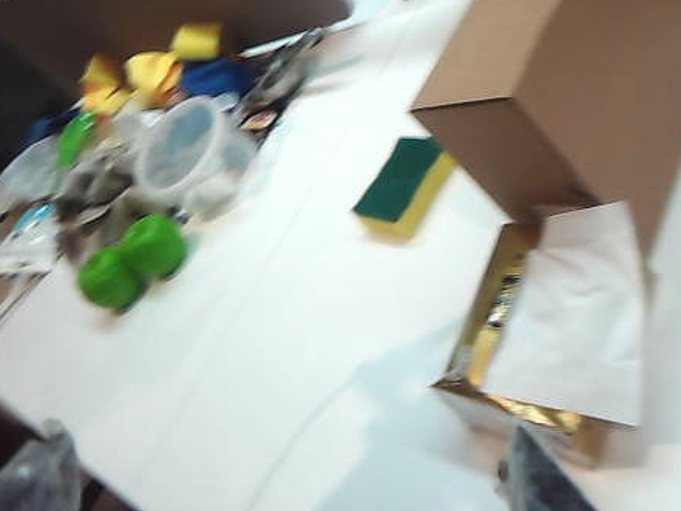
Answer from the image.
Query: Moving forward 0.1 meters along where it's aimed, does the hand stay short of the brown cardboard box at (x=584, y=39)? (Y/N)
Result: Y.
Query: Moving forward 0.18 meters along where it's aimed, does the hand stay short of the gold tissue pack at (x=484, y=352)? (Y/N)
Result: Y.
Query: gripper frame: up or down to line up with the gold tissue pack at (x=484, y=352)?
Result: To aim directly at the gold tissue pack at (x=484, y=352), the end effector must shift, in its own frame, down.
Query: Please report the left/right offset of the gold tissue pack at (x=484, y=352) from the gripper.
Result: Should be 3.2 inches to the right.
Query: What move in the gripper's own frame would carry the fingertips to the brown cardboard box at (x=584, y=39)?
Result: Go 5.6 inches to the right, 3.4 inches down and 14.1 inches forward.
